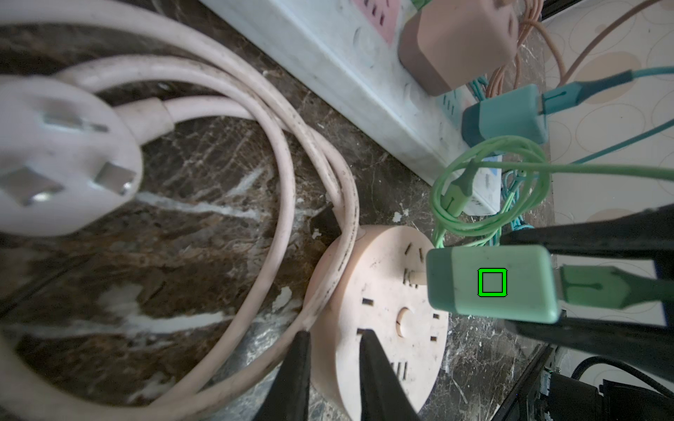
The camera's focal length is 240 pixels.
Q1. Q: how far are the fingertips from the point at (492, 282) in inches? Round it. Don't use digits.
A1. three inches

